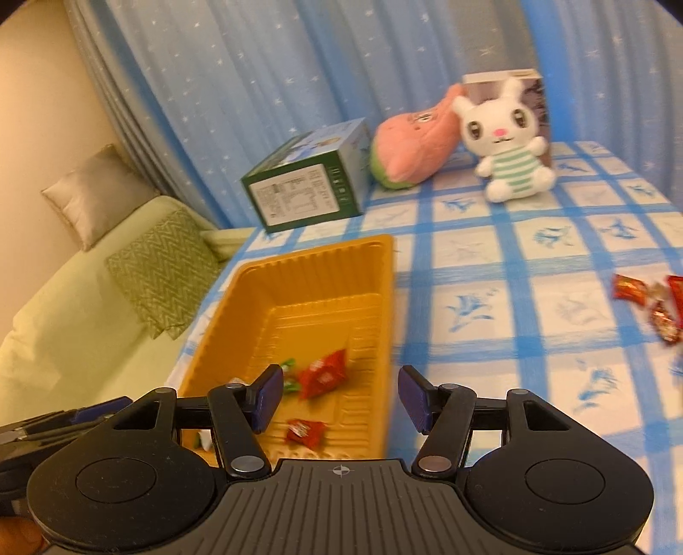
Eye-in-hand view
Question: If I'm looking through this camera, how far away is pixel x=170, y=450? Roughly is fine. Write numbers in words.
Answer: Six centimetres.

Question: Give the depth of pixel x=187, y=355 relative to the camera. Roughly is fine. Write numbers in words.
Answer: Forty-three centimetres.

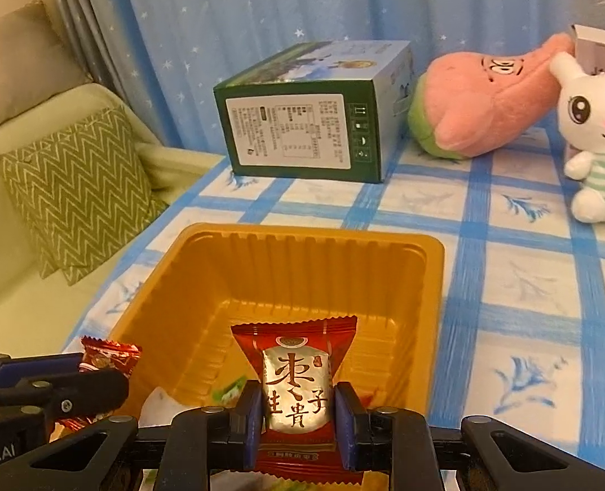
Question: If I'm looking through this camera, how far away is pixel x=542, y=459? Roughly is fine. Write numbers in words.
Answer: Seven centimetres.

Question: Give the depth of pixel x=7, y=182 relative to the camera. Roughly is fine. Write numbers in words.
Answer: Ninety-four centimetres.

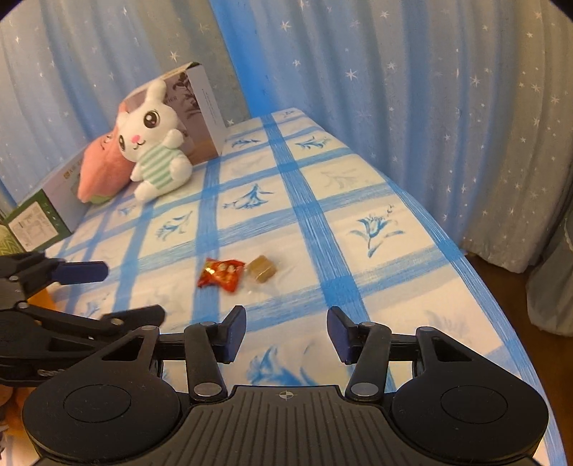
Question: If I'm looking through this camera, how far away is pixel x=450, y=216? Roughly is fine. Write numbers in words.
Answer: Eighty-four centimetres.

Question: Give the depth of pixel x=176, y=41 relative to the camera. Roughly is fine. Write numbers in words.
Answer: Forty-four centimetres.

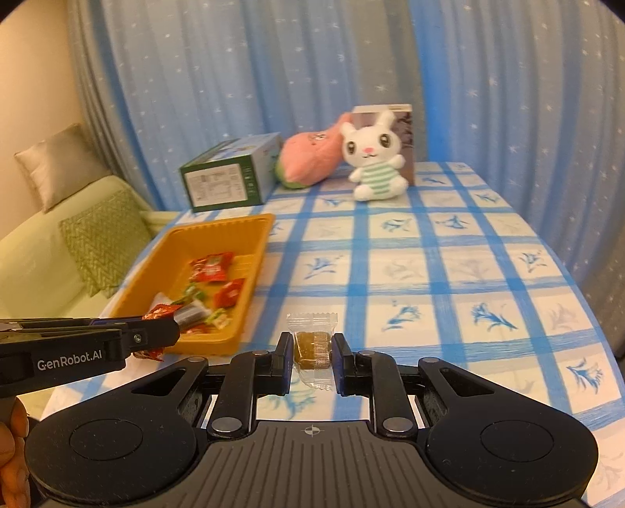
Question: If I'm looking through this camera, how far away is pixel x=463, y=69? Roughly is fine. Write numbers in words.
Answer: Fifty-nine centimetres.

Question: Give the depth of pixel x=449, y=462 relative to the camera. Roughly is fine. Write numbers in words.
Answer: Four centimetres.

